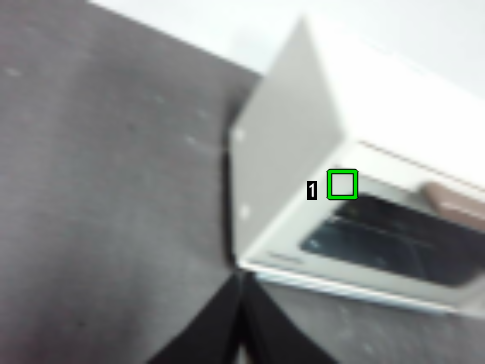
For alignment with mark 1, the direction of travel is right.
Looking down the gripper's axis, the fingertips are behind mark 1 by 16.5 cm.
